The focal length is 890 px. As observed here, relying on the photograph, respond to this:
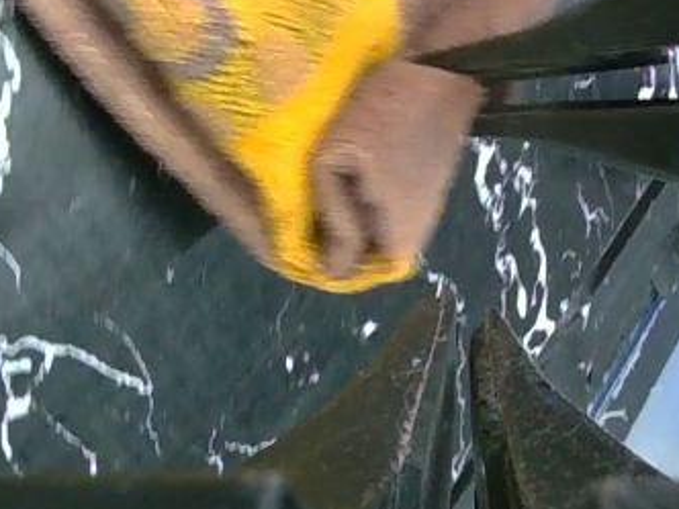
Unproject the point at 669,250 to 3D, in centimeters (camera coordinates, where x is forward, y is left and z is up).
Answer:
(48.7, -19.0, 0.2)

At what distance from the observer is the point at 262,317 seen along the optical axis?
0.235 m

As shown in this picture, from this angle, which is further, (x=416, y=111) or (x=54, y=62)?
(x=416, y=111)

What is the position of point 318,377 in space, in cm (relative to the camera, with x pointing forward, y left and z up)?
(25.8, 0.5, -3.5)

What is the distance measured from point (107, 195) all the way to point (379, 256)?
57 millimetres

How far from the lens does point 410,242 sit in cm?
19.4

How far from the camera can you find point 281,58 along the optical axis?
0.613 feet

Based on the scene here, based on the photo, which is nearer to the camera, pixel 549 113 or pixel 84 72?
pixel 84 72

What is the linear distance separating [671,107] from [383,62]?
71 millimetres

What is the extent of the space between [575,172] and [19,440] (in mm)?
248

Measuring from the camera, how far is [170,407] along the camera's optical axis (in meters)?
0.217

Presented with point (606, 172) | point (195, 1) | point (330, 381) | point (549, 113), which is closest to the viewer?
point (195, 1)

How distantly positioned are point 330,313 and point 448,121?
0.242 ft

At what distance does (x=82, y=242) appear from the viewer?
18.8cm

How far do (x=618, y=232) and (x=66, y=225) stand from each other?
30.2 centimetres

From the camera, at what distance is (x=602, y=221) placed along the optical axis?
40.0 cm

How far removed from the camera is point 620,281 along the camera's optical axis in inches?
17.23

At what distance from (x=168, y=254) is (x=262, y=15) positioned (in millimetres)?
58

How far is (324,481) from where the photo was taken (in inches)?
3.02

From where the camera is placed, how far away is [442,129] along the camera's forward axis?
20.5cm

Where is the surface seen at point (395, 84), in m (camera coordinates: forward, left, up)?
(0.206, -0.014, 0.040)

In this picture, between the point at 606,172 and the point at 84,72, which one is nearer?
the point at 84,72

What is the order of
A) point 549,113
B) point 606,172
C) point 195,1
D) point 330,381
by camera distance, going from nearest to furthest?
point 195,1, point 549,113, point 330,381, point 606,172
